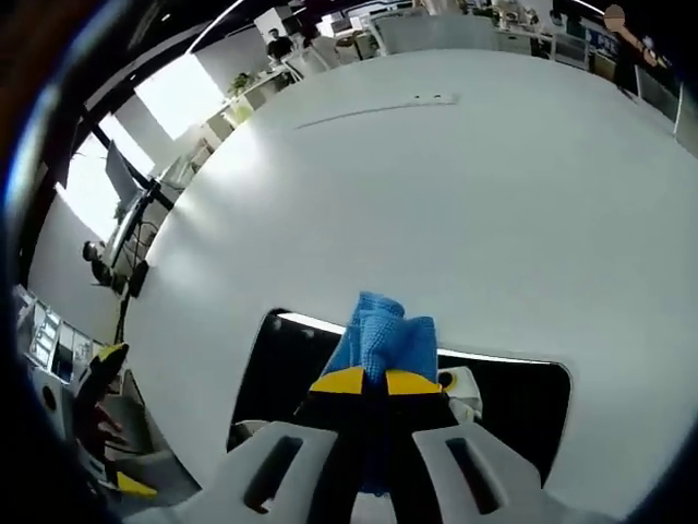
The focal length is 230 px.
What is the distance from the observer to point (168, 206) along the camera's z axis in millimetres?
659

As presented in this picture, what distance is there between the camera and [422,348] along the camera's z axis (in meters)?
0.109

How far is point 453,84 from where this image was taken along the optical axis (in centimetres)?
29.8

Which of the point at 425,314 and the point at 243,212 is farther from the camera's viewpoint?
the point at 243,212

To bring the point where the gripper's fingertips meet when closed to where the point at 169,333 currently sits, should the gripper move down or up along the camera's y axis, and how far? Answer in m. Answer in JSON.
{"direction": "down", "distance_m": 0.036}

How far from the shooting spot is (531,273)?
129 mm

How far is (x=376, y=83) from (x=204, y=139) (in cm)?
446.4

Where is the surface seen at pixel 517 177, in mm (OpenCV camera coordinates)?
(148, -84, 169)

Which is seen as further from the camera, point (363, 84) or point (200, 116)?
point (200, 116)

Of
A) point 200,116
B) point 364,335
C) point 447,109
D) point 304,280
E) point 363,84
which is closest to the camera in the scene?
point 364,335

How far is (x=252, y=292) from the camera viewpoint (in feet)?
0.659

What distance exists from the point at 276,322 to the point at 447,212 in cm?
16.5

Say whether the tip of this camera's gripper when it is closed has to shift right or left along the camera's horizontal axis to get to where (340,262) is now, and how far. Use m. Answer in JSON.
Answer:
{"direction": "left", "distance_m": 0.027}

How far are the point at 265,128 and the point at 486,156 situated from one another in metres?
0.483

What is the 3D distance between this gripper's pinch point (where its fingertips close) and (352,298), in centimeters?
5.1

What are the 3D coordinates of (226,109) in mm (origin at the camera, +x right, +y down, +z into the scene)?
(-2424, -2813, 2893)

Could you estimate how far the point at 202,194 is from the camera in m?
0.381

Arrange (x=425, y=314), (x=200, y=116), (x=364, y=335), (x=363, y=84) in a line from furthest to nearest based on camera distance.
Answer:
1. (x=200, y=116)
2. (x=363, y=84)
3. (x=425, y=314)
4. (x=364, y=335)

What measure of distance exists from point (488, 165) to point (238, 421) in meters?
0.326

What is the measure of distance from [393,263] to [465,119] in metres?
0.230

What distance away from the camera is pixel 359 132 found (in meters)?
0.280

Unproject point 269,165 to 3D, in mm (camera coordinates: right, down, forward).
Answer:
(-143, -158, 317)

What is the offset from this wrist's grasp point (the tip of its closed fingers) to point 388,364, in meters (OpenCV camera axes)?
(0.002, -0.009, -0.026)

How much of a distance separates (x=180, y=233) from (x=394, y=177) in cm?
40.4

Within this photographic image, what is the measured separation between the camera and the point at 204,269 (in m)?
0.249

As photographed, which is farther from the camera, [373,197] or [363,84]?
[363,84]

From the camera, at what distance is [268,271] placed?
20.6cm
